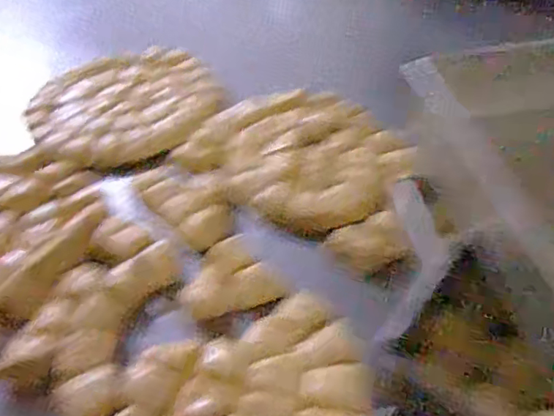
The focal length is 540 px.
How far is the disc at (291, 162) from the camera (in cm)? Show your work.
Opposite edges: (223, 111), (375, 213)
Real size: about 23.5 cm
Size in the image = sqrt((375 - 223)^2 + (213 - 111)^2) = 183 px
Distance = focal length * real size / size in the image = 540 * 23.5 / 183 = 69.3 cm
